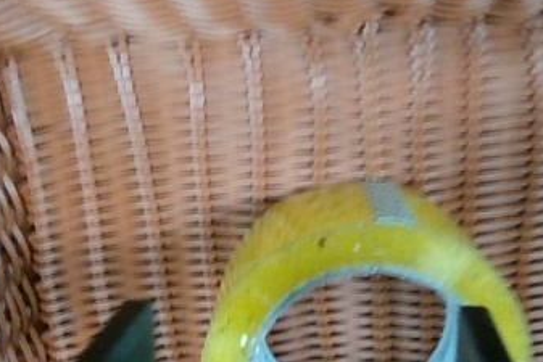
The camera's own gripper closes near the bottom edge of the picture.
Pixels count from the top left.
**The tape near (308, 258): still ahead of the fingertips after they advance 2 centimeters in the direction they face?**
yes

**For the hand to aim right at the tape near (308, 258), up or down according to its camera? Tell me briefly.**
Up in the wrist-cam view.

